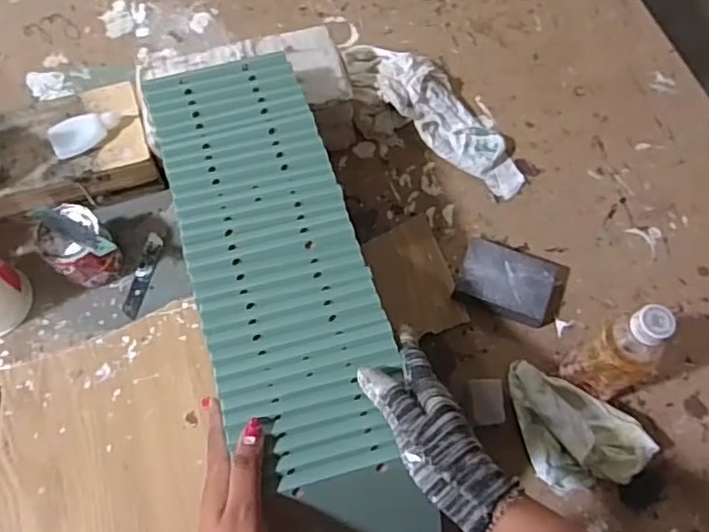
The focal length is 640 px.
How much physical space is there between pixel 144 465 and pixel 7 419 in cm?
15.1

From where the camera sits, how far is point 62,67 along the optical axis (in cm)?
83.7

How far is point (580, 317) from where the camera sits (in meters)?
0.701

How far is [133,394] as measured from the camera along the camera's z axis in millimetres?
661

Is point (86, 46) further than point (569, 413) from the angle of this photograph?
Yes

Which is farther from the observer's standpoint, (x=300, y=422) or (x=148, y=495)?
(x=148, y=495)

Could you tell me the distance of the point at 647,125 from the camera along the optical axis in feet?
2.638

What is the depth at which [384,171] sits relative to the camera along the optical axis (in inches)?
30.69

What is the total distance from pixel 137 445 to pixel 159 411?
0.124 feet

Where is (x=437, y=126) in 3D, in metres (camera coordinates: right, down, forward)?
(0.101, -0.169, 0.778)

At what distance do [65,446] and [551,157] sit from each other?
632 millimetres

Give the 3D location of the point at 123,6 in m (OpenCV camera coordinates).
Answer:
(-0.311, -0.350, 0.870)

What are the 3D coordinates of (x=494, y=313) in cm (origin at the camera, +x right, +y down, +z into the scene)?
(15.2, 5.2, 69.5)

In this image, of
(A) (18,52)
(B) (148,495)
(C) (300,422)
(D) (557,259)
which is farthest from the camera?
(A) (18,52)

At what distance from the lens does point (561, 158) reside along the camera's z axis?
78.9 centimetres

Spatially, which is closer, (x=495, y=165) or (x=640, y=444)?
(x=640, y=444)

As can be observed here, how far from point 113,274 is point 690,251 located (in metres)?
0.659

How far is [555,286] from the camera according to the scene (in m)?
0.707

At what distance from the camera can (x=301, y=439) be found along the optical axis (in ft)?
1.600

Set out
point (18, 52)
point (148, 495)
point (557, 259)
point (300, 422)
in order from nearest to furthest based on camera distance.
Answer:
point (300, 422), point (148, 495), point (557, 259), point (18, 52)

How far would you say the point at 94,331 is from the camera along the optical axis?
0.695 metres

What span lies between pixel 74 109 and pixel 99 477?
0.397m

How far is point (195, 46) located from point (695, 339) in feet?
2.324
